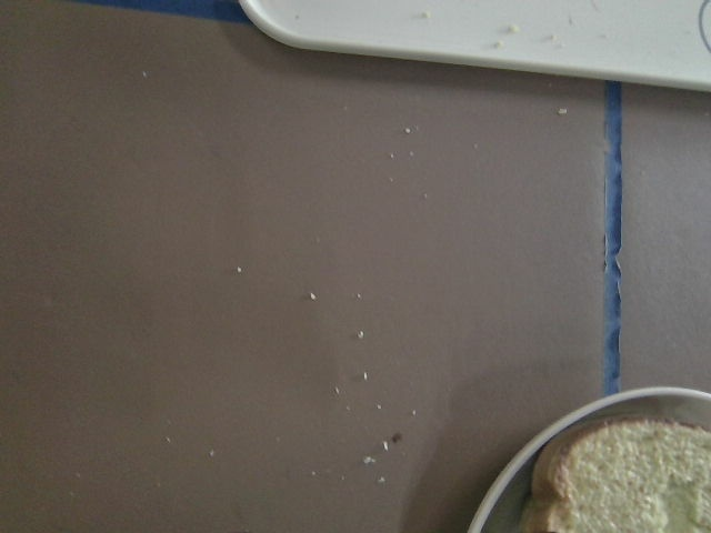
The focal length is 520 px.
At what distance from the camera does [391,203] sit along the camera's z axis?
22.9 centimetres

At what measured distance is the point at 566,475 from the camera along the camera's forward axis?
0.206m

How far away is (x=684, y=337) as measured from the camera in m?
0.257

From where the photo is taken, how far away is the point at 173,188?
21.1 centimetres

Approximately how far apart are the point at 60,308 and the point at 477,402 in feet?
0.587

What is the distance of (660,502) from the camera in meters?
0.211

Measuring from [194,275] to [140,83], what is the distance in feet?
0.267

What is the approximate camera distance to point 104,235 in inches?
8.07

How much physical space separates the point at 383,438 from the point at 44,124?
188 millimetres

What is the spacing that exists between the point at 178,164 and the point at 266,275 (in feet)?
0.189

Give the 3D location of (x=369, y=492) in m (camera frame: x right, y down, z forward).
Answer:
(0.006, 0.096, 0.223)

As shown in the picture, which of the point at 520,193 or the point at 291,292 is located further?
the point at 520,193

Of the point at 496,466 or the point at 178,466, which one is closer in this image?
the point at 178,466

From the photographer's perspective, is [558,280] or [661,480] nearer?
[661,480]

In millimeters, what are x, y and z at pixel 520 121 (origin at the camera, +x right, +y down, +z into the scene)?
(77, -70, 244)

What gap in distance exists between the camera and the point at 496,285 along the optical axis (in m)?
0.238

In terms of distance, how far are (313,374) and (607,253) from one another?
0.500 ft

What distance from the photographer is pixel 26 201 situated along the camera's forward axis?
0.198 metres

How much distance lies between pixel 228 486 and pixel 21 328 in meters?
0.102

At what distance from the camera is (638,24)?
10.17 inches

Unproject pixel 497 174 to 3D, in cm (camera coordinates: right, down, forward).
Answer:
(6.6, -4.4, 24.0)
